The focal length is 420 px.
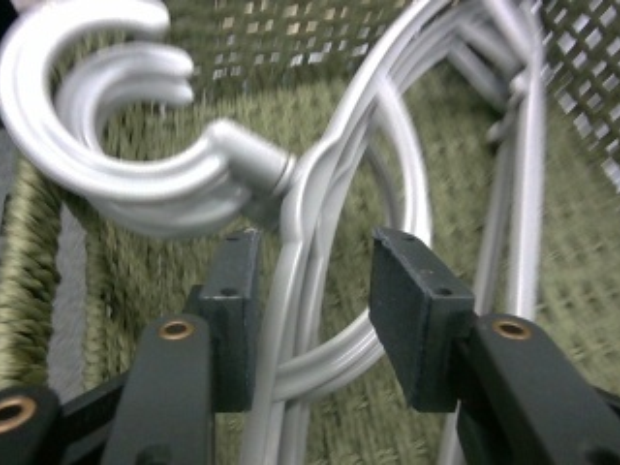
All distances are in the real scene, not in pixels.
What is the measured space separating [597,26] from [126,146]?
0.248 meters

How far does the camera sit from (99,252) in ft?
0.457

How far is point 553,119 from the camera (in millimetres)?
259

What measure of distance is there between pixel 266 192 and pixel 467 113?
0.578 ft

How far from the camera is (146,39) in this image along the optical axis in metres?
0.128

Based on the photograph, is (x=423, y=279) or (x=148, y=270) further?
(x=148, y=270)

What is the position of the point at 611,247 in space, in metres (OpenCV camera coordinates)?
(0.150, 0.007, 0.219)

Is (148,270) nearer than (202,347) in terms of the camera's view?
No

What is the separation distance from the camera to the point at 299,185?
0.437 feet

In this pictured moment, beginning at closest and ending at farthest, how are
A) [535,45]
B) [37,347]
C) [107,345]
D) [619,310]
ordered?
[37,347] < [107,345] < [619,310] < [535,45]

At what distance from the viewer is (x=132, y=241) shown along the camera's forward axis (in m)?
0.181

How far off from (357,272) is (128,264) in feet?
0.352

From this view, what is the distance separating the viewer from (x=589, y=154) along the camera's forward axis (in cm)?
24.5

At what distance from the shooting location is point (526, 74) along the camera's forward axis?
0.731 feet

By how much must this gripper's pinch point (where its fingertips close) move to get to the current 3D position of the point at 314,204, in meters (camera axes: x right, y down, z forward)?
(-0.001, -0.017, 0.023)

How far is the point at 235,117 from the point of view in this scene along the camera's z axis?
0.829 feet

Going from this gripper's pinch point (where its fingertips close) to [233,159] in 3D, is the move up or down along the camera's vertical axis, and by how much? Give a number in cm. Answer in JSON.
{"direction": "up", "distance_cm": 2.9}

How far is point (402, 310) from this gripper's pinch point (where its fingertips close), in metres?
0.032

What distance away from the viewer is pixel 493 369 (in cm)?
6.2

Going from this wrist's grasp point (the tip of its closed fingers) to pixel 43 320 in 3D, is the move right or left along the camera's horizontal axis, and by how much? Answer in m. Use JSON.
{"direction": "left", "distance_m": 0.062}

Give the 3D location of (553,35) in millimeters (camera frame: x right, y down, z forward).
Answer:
(144, -117, 257)

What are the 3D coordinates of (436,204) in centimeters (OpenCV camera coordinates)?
(6.7, -1.5, 22.8)

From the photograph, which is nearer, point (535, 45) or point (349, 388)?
point (349, 388)

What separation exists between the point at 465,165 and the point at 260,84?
0.133 metres

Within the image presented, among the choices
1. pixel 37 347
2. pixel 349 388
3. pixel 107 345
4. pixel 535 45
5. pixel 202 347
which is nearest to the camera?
pixel 202 347

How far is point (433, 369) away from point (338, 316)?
4.83 inches
